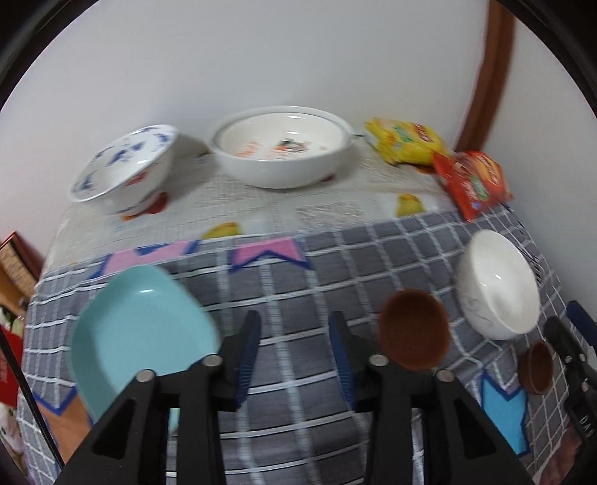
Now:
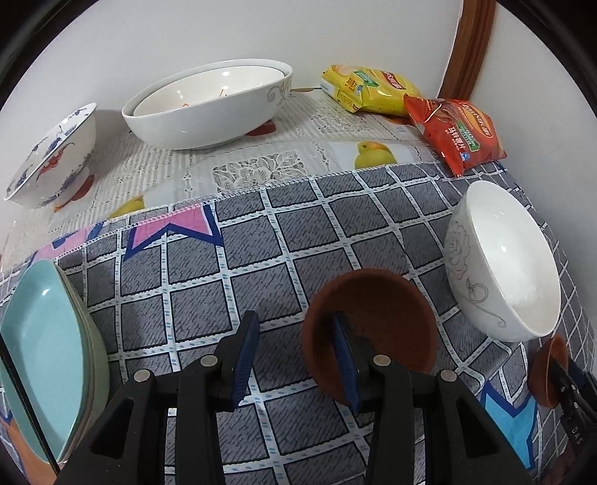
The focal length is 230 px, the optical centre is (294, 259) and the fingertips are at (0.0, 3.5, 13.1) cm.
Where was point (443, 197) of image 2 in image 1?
[457, 239]
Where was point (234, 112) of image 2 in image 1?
[310, 167]
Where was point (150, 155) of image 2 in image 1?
[227, 186]
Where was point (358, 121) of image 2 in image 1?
[396, 171]
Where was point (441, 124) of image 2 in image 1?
[458, 178]
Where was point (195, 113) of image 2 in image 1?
[282, 165]
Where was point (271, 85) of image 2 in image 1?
[340, 149]
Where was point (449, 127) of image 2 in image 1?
[465, 180]
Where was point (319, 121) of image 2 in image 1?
[367, 172]
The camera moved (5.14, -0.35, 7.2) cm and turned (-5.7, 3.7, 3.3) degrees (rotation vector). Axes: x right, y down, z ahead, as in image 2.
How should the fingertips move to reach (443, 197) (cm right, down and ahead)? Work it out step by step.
In image 1: (457, 239)
Lens distortion: too large to triangulate
Estimated depth: about 18.9 cm
Right of the camera: about 14.9 cm
Down from the camera: about -6.2 cm
From the fingertips = (right, down, depth) - fingertips = (14.9, -6.2, 18.9) - (0.0, 3.5, 13.1) = (14.9, -9.7, 5.8) cm
Between the fingers? no
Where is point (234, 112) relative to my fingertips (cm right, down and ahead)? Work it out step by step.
In image 1: (310, 167)
Lens distortion: too large to triangulate
Estimated depth: about 16.0 cm
Right of the camera: about -5.1 cm
Down from the camera: about -12.3 cm
From the fingertips = (right, down, depth) - fingertips = (-5.1, -12.3, 16.0) - (0.0, 3.5, 13.1) = (-5.1, -15.8, 2.9) cm
Between the fingers? no
